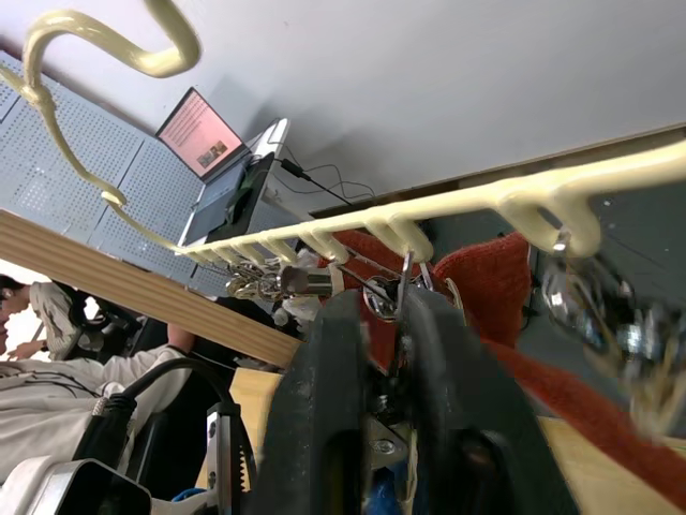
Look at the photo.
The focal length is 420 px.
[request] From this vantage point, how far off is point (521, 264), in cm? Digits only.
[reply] 13.8
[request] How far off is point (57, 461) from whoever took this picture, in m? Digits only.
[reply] 0.145
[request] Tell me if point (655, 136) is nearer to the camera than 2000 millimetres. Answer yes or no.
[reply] Yes
